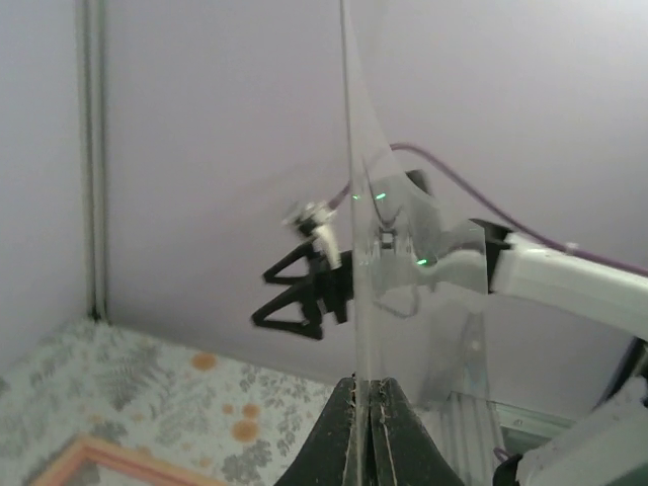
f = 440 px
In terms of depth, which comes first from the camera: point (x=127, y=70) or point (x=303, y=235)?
point (x=303, y=235)
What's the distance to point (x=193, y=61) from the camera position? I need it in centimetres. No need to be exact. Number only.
70
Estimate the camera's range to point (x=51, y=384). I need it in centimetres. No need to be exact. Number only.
72
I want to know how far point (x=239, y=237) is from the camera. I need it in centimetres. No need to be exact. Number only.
81
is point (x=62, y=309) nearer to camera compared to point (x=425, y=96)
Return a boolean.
false
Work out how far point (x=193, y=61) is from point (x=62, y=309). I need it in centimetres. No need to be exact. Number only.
50
